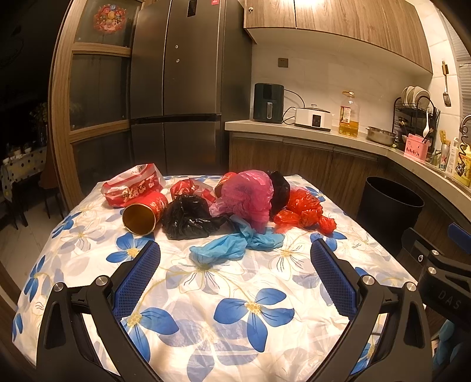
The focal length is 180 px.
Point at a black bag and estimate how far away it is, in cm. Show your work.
Location: (187, 218)
Endpoints: (194, 194), (199, 238)
Size in pixels = √((199 - 194)² + (238 - 194)²) = 44 px
True size ≈ 7.6 cm
Distance = focal length × true size / size in pixels = 180 × 7.6 / 44 = 31.1 cm
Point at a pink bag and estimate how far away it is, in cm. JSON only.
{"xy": [247, 192], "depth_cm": 28.9}
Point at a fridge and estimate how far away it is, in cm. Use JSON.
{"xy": [192, 56], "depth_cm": 78.2}
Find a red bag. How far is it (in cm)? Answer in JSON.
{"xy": [143, 179], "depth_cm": 39.8}
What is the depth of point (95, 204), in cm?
37.1
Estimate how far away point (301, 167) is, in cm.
98.6
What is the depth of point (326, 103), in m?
1.220
